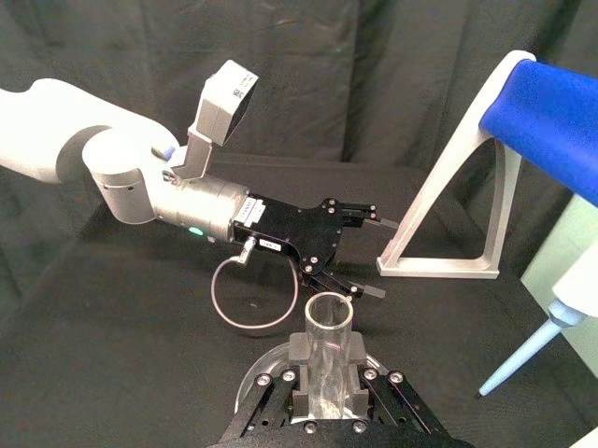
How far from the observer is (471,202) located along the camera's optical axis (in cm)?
84.2

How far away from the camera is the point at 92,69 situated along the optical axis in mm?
702

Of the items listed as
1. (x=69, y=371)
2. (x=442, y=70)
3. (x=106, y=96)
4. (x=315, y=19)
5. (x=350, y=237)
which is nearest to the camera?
(x=69, y=371)

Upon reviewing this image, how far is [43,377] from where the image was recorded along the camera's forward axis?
0.321m

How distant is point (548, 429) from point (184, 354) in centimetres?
34.3

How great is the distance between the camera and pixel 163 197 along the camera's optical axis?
337mm

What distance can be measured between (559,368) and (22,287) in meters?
1.272

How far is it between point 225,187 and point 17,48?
2.130ft

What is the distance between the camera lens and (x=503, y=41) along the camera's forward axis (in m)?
0.644

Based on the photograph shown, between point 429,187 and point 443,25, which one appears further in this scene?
point 443,25

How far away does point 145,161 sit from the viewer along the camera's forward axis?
33.5 cm

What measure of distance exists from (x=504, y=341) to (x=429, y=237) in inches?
7.92

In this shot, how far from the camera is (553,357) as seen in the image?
0.397 m

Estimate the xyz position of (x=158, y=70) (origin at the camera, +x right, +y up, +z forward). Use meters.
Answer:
(-0.267, 0.295, 0.697)

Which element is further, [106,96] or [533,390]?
[106,96]

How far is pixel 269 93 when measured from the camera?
28.00 inches

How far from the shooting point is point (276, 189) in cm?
66.0

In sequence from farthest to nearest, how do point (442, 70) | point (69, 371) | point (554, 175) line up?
1. point (442, 70)
2. point (69, 371)
3. point (554, 175)

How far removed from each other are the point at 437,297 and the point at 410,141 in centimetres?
41.2

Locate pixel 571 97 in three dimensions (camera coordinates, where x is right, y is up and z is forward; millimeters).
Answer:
(209, 98, 279)

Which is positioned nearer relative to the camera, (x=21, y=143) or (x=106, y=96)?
(x=21, y=143)

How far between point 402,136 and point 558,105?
19.12 inches

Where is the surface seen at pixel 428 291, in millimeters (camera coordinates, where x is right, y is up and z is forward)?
(166, -86, 470)
